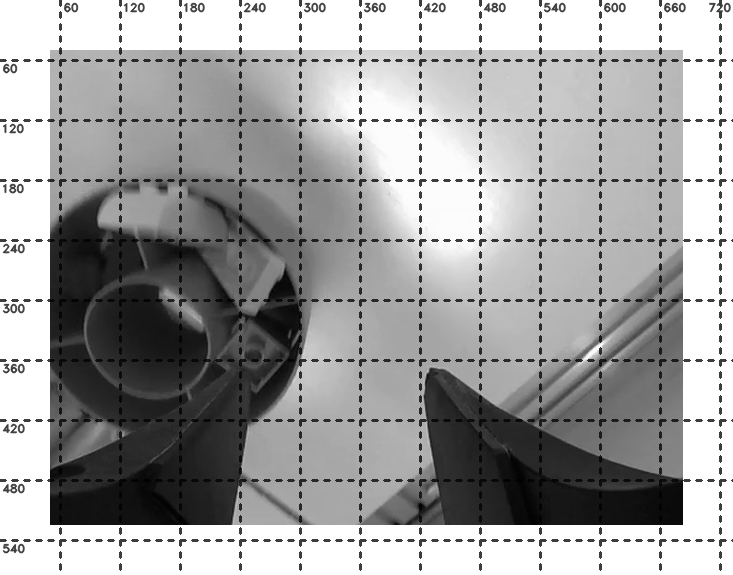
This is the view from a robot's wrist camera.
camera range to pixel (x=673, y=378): 36.6 centimeters
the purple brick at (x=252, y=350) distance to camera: 28.3 centimeters
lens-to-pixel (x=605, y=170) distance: 33.3 centimeters
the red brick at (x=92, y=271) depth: 27.6 centimeters
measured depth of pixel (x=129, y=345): 25.4 centimeters
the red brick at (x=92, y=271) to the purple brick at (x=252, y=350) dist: 10.4 centimeters
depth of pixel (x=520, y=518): 7.2 centimeters
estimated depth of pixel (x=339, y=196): 33.0 centimeters
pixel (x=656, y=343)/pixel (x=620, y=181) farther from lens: pixel (x=656, y=343)
